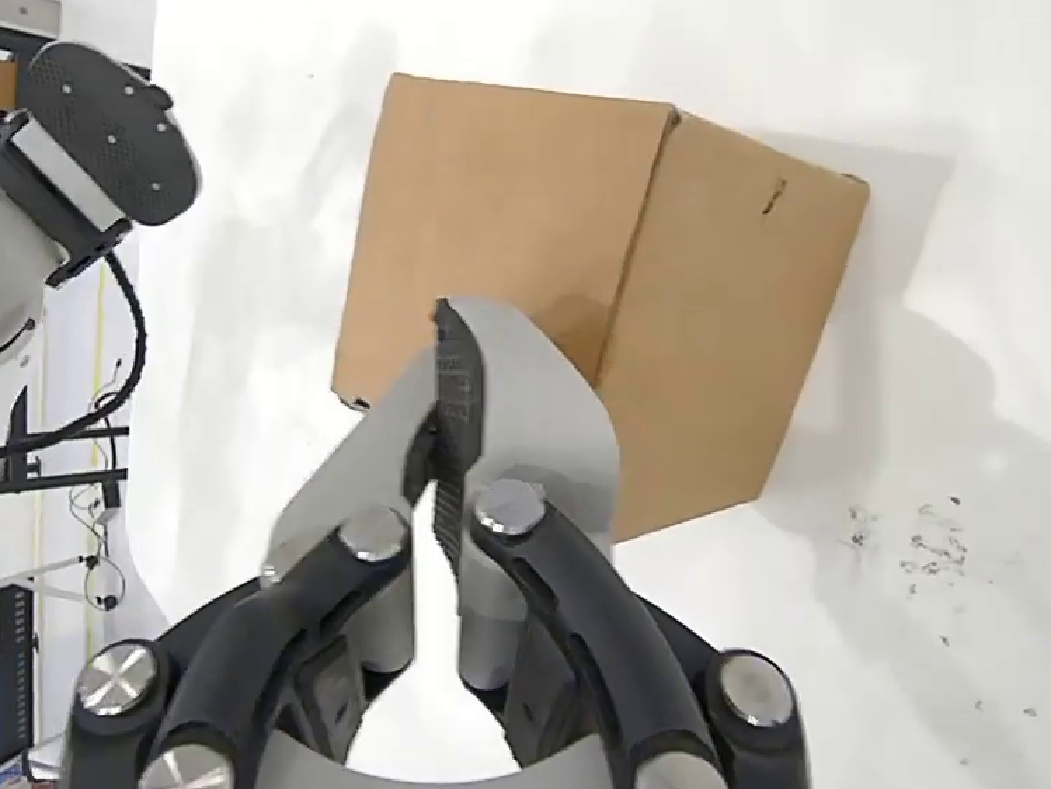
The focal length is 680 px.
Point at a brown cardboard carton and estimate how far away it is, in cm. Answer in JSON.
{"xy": [668, 249], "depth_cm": 11.7}
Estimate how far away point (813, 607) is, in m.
0.160
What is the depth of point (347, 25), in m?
0.330
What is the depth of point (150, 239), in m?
0.590
